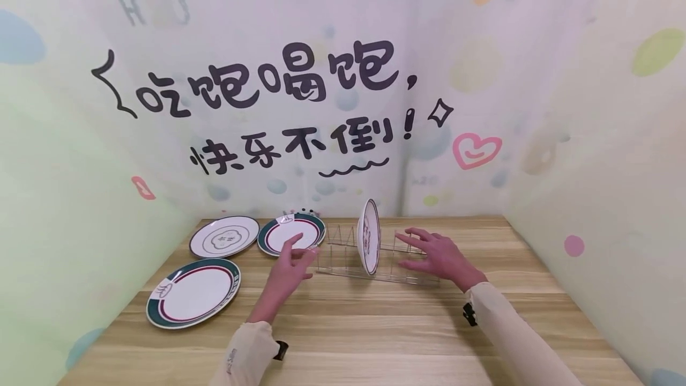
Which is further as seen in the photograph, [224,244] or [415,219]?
[415,219]

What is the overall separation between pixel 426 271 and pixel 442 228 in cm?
27.3

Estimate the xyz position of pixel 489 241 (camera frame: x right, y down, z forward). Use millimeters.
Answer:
(403, 150, 709)

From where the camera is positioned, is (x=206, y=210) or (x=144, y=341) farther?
(x=206, y=210)

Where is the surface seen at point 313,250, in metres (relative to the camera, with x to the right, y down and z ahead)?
(-0.061, 0.127, 0.510)

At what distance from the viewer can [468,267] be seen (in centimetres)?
51.2

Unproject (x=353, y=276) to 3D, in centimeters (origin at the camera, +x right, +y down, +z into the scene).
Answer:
(2.3, 22.9, 63.7)

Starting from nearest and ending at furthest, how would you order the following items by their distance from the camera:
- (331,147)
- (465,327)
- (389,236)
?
(465,327) → (331,147) → (389,236)

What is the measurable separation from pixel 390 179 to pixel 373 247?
22.7 centimetres

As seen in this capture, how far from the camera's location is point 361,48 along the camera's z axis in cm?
53.5

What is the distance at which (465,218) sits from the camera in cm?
83.1

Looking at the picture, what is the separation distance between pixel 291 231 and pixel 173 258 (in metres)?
0.327

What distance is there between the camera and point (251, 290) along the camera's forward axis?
0.630m

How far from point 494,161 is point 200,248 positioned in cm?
88.0

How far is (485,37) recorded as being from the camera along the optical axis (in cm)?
54.3

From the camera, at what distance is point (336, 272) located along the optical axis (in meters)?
0.641

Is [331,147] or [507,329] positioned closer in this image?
[507,329]

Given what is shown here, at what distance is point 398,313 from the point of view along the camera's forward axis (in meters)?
0.547

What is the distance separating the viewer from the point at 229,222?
834 mm

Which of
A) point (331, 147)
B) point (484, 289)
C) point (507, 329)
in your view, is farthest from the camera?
point (331, 147)

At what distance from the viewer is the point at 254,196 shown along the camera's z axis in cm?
80.4

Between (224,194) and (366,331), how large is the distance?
1.921ft

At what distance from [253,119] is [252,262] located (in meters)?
0.418
